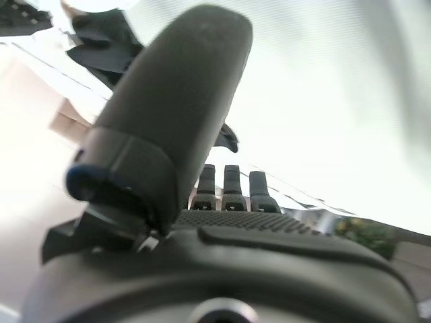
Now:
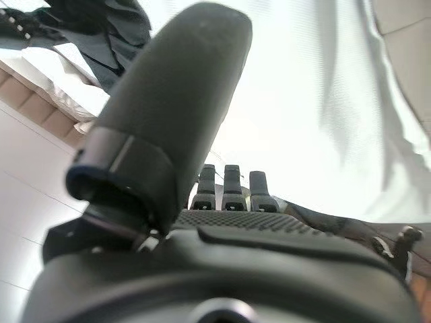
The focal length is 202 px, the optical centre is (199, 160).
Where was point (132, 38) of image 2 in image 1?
hidden
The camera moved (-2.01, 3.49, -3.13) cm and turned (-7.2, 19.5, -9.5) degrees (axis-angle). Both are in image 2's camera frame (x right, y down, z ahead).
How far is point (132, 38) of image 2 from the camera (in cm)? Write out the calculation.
In image 1: hidden, so can't triangulate
Depth ≈ 36.2 cm
